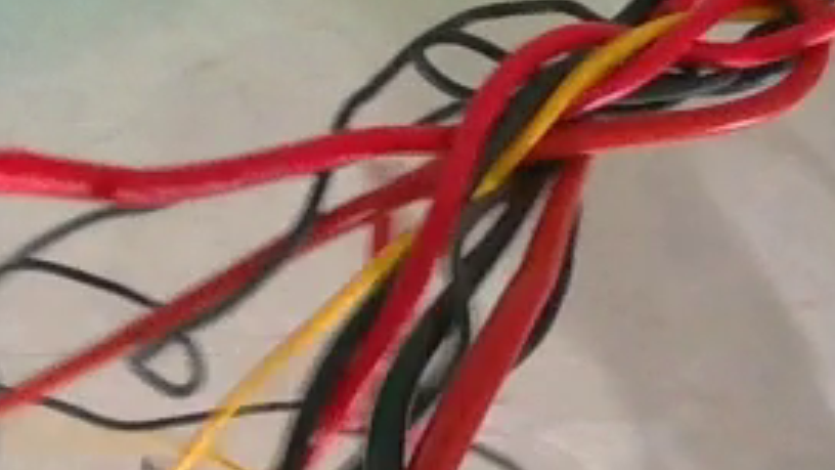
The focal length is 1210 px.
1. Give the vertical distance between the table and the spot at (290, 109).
roughly 0.0cm
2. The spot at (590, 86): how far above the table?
roughly 24.9cm
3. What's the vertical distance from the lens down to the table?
roughly 33.6cm
